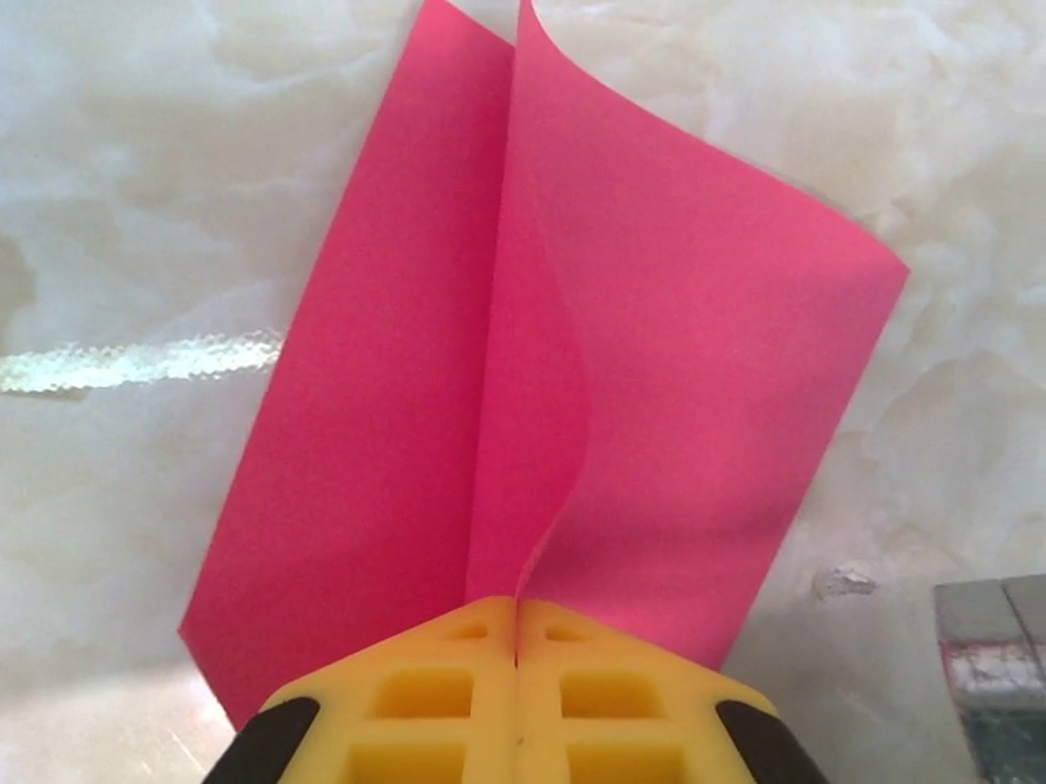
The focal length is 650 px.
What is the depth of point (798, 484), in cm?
12.2
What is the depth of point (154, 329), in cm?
9.5
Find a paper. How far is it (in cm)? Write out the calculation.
Pixel: (605, 453)
Endpoints: (293, 325), (785, 530)
Size in the image = sqrt((785 - 293)^2 + (530 - 325)^2) = 533 px
True size ≈ 9.6 cm
Depth = focal length * true size / size in the image = 650 * 9.6 / 533 = 11.7 cm
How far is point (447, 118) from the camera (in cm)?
9.9
